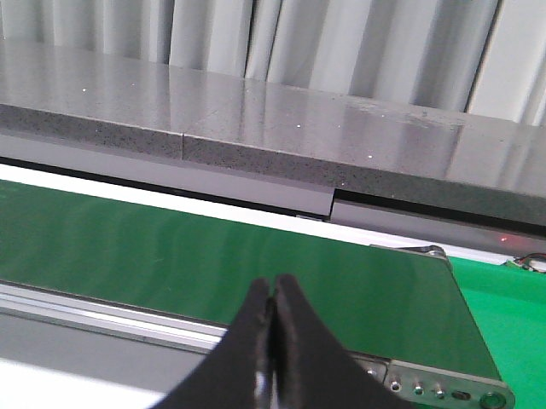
Prompt: What's the camera's distance to the green conveyor belt @ (135, 255), in centimetres? Digits only.
Response: 34.7

Prompt: Determine if the green conveyor belt @ (135, 255) is positioned left of the end effector. Reply YES or NO.
Response: YES.

